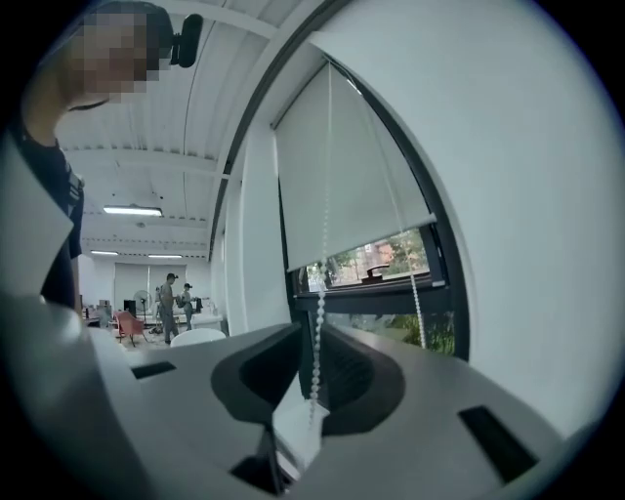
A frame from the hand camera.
the spot at column 300, row 263-the spot at column 229, row 219 closer to camera: the spot at column 300, row 263
sensor-to-spot at column 269, row 180 distance: 92.0 cm
farther one between the spot at column 243, row 200 and the spot at column 251, row 147: the spot at column 251, row 147
the spot at column 270, row 240 distance from viewpoint: 82.7 cm
the spot at column 311, row 345 distance from viewpoint: 80.3 cm
